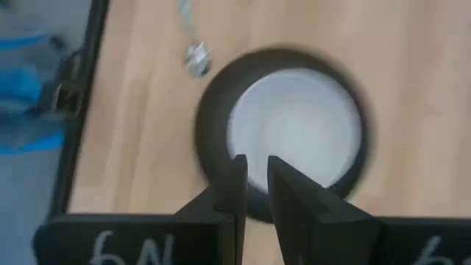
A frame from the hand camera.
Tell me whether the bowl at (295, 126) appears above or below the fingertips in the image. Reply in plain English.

In the image, the bowl at (295, 126) is above the fingertips.

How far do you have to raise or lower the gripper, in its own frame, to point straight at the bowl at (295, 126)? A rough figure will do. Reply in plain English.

Go 2 inches down.

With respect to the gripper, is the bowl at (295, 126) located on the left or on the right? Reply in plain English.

Going by the photo, right.

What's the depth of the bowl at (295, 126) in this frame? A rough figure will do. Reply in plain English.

The depth is 13 inches.

